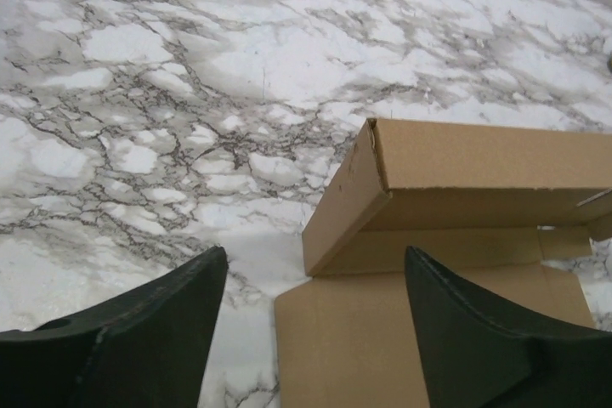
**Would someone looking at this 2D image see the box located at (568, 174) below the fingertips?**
No.

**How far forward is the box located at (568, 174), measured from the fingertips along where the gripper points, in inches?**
Roughly 1.0 in ahead of the tips.

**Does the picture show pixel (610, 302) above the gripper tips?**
No.

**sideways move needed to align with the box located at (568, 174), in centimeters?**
For the box located at (568, 174): 10.5 cm right.

